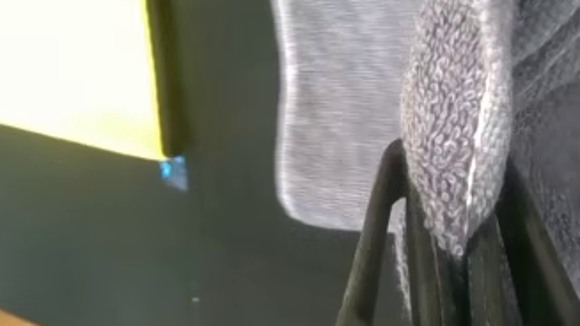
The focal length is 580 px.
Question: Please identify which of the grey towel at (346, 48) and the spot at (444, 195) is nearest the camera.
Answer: spot at (444, 195)

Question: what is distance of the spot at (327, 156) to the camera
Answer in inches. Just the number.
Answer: 11.6

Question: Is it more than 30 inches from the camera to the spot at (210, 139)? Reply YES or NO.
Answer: NO

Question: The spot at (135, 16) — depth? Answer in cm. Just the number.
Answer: 34.6

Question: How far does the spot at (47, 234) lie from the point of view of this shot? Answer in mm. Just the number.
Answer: 501

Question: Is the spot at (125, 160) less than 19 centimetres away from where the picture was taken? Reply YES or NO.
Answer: NO

